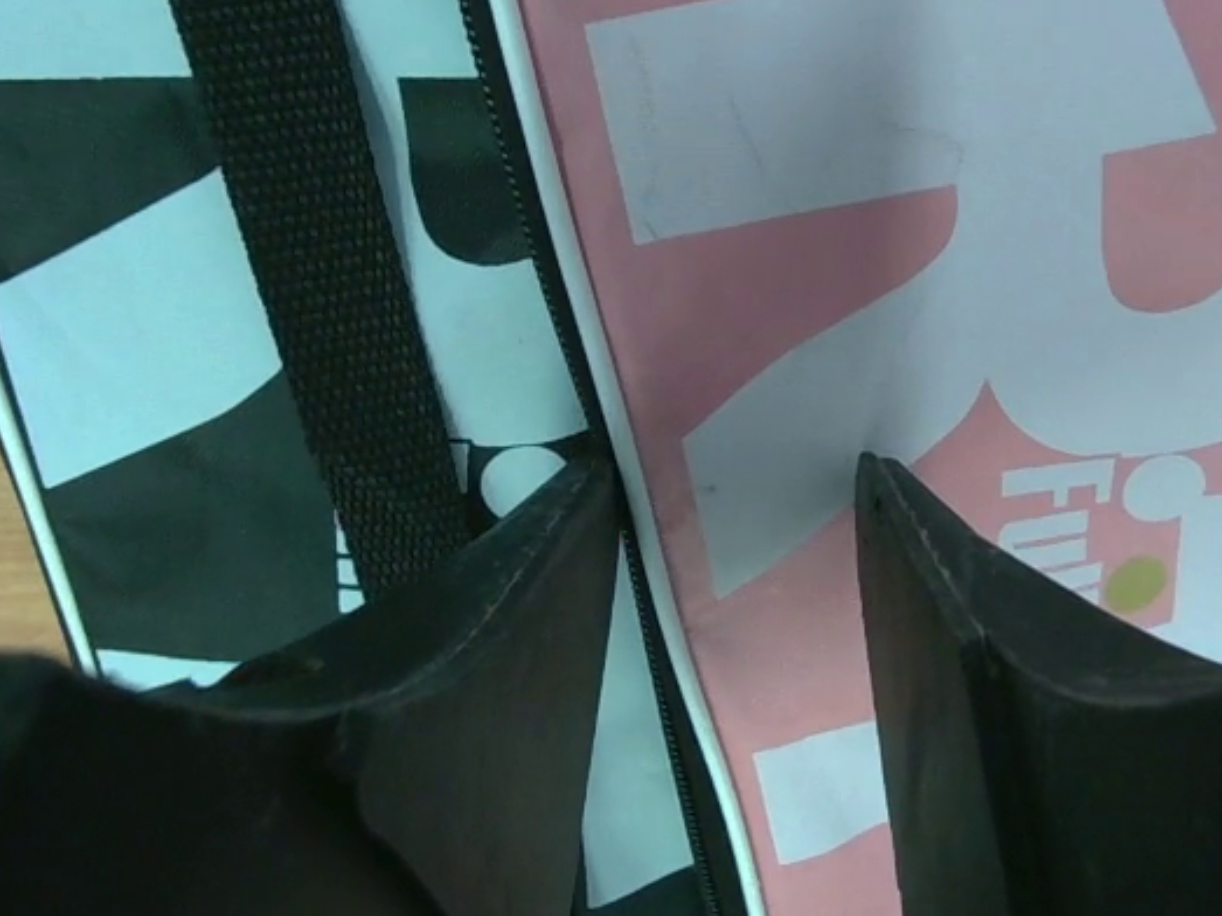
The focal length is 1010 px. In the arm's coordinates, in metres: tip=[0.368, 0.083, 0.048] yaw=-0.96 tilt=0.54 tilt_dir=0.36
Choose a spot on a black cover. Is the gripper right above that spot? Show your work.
Black cover: at (66, 316)
Spot straight below the gripper: (702, 477)
Error right in the image ~ -0.087 m
Error up in the image ~ 0.028 m
Image right, in the arm's axes = (cos(yaw), sin(yaw)) = (cos(-0.96), sin(-0.96)) = (0.574, -0.819)
Image up, in the arm's axes = (-sin(yaw), cos(yaw)) = (0.819, 0.574)
Move = error right * image right + error up * image up = -0.087 * (0.574, -0.819) + 0.028 * (0.819, 0.574) = (-0.027, 0.087) m
Goal = tip + move = (0.368, 0.083) + (-0.027, 0.087) = (0.341, 0.170) m
Length of the move = sqrt((-0.027)**2 + 0.087**2) = 0.091 m
Lined up (within 0.02 m)? 0.091 >= 0.02, so no
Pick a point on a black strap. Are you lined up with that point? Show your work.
Black strap: at (288, 176)
Spot straight below the gripper: (702, 477)
Error right in the image ~ -0.051 m
Error up in the image ~ 0.047 m
Image right, in the arm's axes = (cos(yaw), sin(yaw)) = (cos(-0.96), sin(-0.96)) = (0.574, -0.819)
Image up, in the arm's axes = (-sin(yaw), cos(yaw)) = (0.819, 0.574)
Move = error right * image right + error up * image up = -0.051 * (0.574, -0.819) + 0.047 * (0.819, 0.574) = (0.009, 0.069) m
Goal = tip + move = (0.368, 0.083) + (0.009, 0.069) = (0.377, 0.152) m
Length of the move = sqrt(0.009**2 + 0.069**2) = 0.070 m
Lined up (within 0.02 m)? 0.070 >= 0.02, so no
